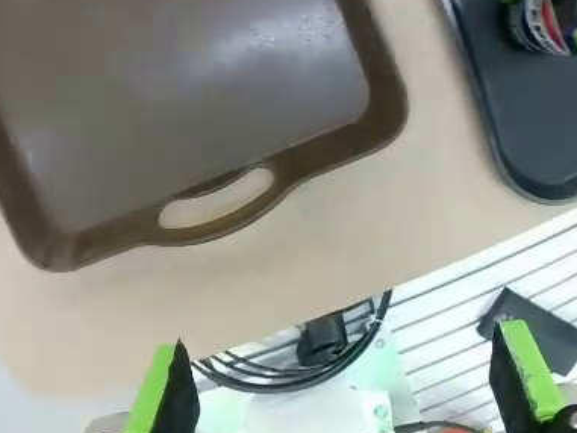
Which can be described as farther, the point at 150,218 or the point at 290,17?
the point at 150,218

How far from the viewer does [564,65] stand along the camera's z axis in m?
0.360

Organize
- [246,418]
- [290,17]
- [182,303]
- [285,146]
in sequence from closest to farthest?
1. [290,17]
2. [285,146]
3. [182,303]
4. [246,418]

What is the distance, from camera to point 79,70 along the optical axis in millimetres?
346

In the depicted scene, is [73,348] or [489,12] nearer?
[489,12]

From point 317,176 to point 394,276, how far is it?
0.317 ft

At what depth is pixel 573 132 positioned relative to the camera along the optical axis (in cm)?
37.5

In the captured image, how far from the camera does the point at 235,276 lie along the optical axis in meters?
0.397

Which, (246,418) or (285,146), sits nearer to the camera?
(285,146)

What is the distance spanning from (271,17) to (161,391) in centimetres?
27.5

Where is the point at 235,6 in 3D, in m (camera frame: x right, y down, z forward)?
(-0.035, -0.136, 0.339)

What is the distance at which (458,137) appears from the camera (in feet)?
1.226

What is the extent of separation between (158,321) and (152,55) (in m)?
0.196

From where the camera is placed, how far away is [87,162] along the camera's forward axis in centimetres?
36.6

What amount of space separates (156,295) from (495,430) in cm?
47.7

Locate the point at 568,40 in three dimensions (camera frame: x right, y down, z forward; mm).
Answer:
(156, -96, 267)

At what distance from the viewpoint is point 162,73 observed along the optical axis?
0.350m

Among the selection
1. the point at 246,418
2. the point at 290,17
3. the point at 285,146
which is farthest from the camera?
the point at 246,418

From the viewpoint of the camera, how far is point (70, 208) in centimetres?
37.5

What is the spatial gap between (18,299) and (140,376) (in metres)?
0.115

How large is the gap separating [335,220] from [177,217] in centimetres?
11.0

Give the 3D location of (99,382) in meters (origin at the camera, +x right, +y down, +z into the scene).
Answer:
(-0.156, 0.138, 0.422)

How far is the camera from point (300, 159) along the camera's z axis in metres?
0.361
